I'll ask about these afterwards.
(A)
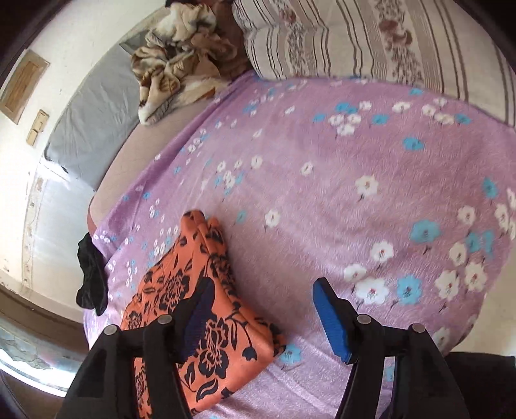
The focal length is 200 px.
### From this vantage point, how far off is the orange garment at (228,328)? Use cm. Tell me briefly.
That's 15.7 centimetres.

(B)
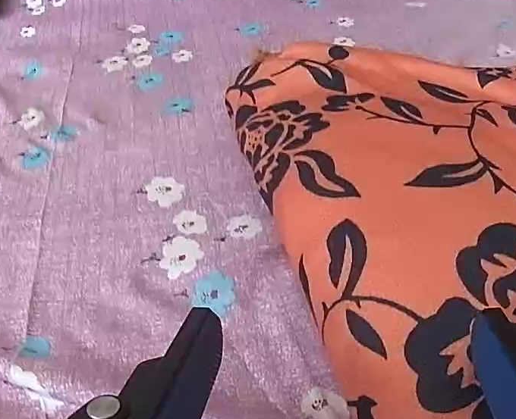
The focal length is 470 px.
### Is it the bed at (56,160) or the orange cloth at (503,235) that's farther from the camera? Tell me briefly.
Farther: the bed

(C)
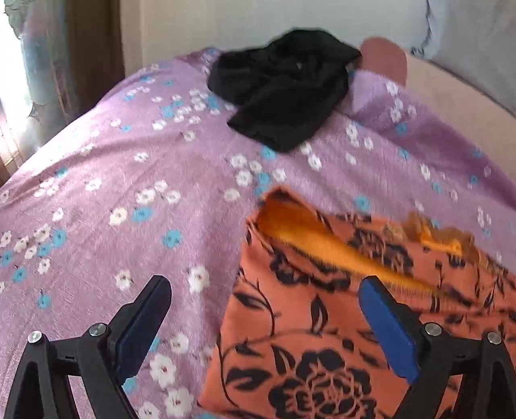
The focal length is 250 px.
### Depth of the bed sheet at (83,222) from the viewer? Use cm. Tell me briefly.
About 24.2 centimetres from the camera.

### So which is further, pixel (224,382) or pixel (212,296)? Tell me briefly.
Pixel (212,296).

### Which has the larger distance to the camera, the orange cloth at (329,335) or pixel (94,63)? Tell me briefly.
I'd go with pixel (94,63).

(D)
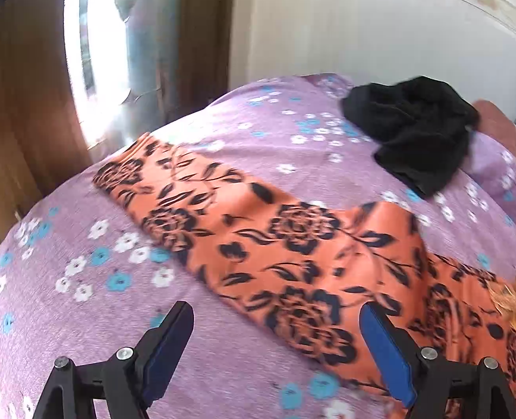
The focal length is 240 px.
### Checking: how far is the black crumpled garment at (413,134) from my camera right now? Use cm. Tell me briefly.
31.6 centimetres, roughly.

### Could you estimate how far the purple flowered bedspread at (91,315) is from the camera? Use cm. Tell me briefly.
About 15.3 centimetres.

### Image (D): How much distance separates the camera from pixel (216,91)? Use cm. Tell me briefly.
87.5 centimetres.

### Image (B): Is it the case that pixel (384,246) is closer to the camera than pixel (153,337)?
Yes

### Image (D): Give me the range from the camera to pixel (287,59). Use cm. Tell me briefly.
I'd say 76.8 centimetres.

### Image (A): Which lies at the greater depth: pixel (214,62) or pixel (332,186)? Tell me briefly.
Pixel (214,62).

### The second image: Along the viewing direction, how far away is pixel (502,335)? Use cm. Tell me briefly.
The depth is 9.4 centimetres.

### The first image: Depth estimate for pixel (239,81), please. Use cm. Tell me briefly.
Its depth is about 50.1 centimetres.

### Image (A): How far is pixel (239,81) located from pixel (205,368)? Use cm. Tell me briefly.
Around 69.5 centimetres.

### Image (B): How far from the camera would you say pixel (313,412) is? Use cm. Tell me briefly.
The depth is 16.5 centimetres.

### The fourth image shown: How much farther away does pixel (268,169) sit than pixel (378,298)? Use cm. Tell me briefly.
Approximately 16.5 centimetres.

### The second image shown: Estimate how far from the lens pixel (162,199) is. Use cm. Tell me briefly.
Somewhere near 25.7 centimetres.

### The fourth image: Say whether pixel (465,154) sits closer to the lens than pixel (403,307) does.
No

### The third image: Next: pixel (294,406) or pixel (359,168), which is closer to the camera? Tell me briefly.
Pixel (294,406) sits closer.

